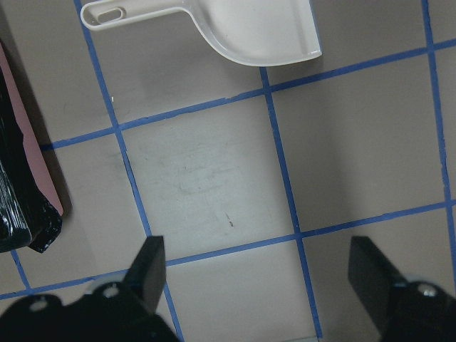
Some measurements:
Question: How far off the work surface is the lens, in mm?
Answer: 510 mm

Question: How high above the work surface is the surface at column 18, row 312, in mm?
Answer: 426 mm

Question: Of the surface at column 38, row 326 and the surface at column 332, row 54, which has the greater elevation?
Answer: the surface at column 38, row 326

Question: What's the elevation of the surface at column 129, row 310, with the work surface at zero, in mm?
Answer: 424 mm

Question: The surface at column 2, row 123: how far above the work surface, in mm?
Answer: 80 mm

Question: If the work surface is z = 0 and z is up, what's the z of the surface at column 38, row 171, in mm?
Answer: 38 mm

